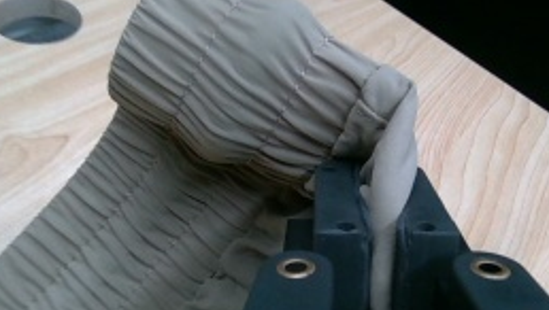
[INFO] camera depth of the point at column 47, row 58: 11.2 inches
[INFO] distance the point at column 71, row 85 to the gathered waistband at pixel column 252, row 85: 7.8 inches
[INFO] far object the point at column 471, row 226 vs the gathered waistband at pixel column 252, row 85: The point at column 471, row 226
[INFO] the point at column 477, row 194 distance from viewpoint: 11.4 inches
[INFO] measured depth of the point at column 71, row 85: 10.8 inches
